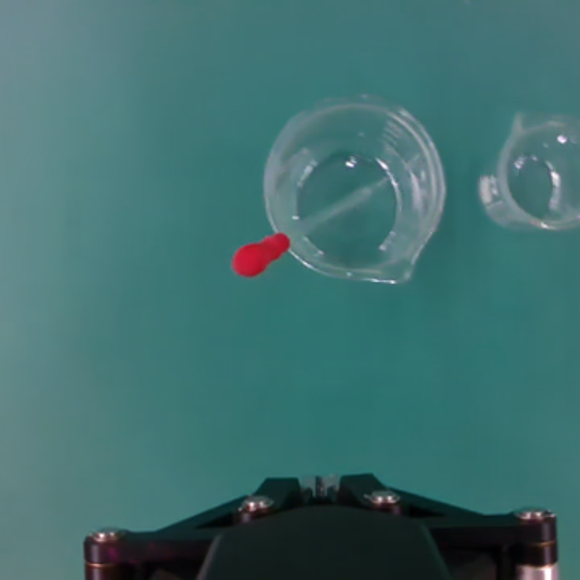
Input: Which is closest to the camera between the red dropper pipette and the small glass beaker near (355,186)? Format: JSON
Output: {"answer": "red dropper pipette"}
